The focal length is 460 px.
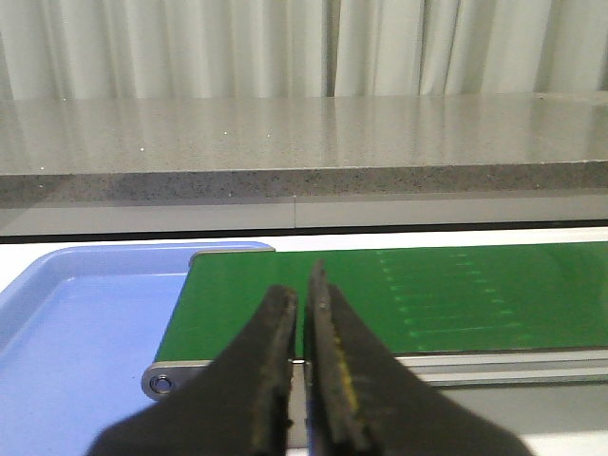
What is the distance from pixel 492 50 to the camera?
3.944ft

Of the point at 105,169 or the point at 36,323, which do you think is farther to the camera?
the point at 105,169

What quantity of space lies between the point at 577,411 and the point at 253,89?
1.02m

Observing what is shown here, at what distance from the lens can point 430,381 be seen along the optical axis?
318 millimetres

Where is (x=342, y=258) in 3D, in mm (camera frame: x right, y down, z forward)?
(34, 48, 425)

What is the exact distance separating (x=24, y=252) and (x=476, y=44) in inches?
42.63

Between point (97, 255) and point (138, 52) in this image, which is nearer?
point (97, 255)

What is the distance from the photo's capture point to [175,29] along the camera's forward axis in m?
1.13

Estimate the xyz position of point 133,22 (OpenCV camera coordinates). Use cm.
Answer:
(-40.5, -43.6, 110.9)

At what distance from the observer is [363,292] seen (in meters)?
0.37

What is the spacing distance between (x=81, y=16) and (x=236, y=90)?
0.39 meters

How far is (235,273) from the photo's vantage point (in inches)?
15.91

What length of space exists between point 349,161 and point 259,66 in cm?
62.0

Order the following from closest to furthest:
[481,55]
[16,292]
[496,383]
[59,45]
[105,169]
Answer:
[496,383] → [16,292] → [105,169] → [59,45] → [481,55]

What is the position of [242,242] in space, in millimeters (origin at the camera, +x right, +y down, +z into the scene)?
(-73, 42, 547)

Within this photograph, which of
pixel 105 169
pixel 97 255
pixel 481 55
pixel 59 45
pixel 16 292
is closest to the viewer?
pixel 16 292

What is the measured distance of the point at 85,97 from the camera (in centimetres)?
115.6

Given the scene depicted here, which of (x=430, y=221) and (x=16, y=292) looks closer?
(x=16, y=292)

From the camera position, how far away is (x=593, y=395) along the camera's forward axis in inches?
12.55

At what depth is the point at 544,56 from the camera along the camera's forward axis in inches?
46.68

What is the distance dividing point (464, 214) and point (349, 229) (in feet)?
0.51

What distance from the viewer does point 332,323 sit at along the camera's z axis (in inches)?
3.63

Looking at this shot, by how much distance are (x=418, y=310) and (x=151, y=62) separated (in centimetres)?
102.2
